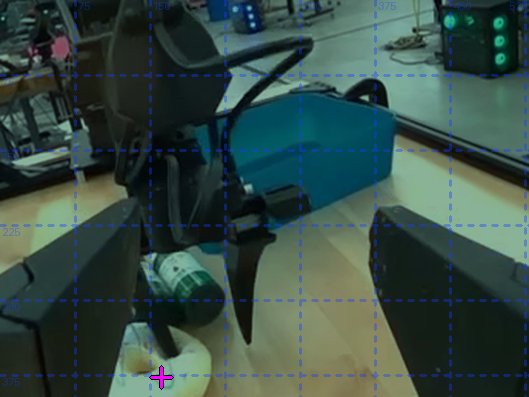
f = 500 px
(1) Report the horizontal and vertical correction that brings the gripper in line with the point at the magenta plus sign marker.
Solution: Left by 4.1 cm, then down by 18.8 cm.
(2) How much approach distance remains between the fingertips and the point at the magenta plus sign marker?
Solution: 13.5 cm.
